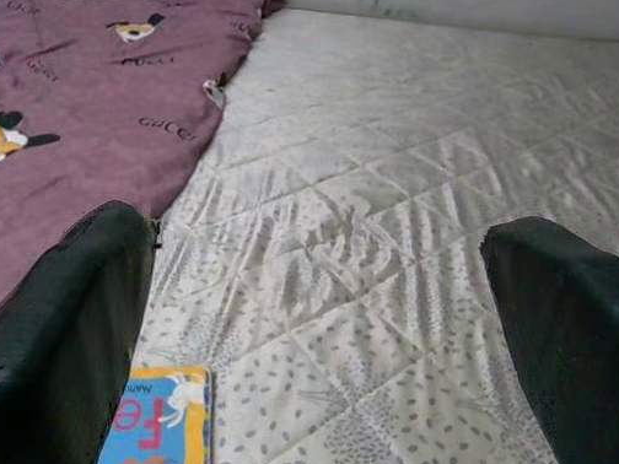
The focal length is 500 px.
Find the real distance, not the image one, between point 377,16 and point 469,405.
A. 51.2cm
B. 111.5cm

B

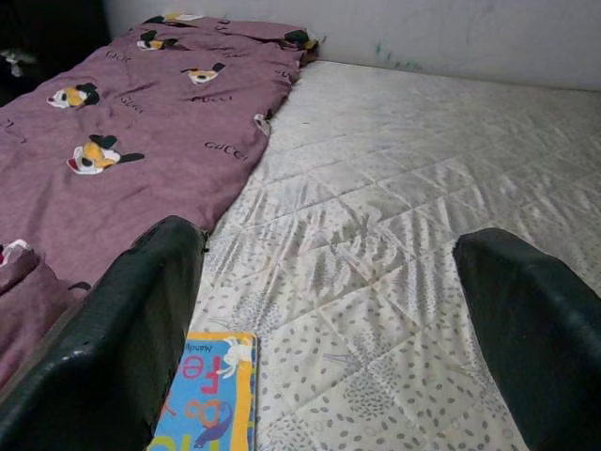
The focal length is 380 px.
Find the real distance, not the image one, between point 396,98 and point 190,252.
A. 56.3cm
B. 110.4cm
C. 424.6cm
D. 216.5cm

B

